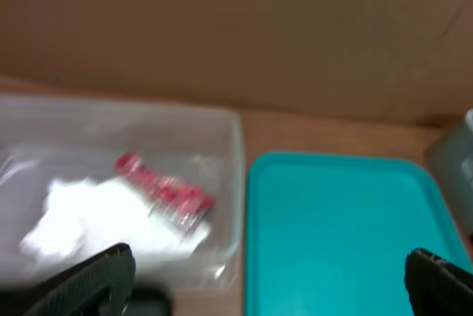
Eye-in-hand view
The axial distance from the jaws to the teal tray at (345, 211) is 27.3 cm.
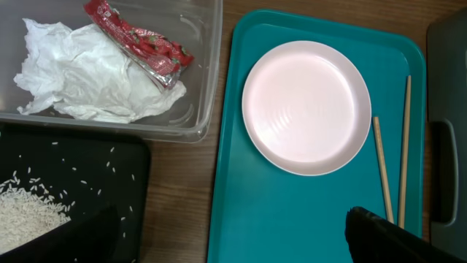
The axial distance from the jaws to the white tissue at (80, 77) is 20.7 cm.
